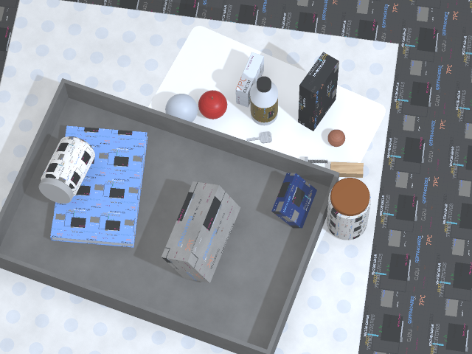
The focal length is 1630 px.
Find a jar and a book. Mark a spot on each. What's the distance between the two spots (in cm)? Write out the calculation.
Jar: at (66, 169), depth ≈ 320.7 cm
Book: at (105, 190), depth ≈ 328.1 cm
Gap across the image ≈ 8.1 cm
Depth gap = 328.1 − 320.7 = 7.4 cm
Total distance = √(gap across the image² + depth gap²) = √(8.1² + 7.4²) = 11.0 cm
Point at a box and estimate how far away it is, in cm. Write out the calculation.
Pixel: (201, 231)
Edge pixels: (183, 276), (220, 187)
Size in pixels = √((220 − 183)² + (276 − 187)²) = 96 px
Actual size ≈ 19.1 cm
Distance = focal length × actual size / size in pixels = 1630 × 19.1 / 96 = 324.3 cm
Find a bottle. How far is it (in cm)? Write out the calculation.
Pixel: (264, 101)
Edge pixels: (250, 100), (277, 100)
Size in pixels = 277 − 250 = 27 px
Actual size ≈ 5.5 cm
Distance = focal length × actual size / size in pixels = 1630 × 5.5 / 27 = 332.0 cm
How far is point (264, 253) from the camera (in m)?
3.247
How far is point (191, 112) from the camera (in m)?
3.311
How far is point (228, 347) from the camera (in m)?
3.156
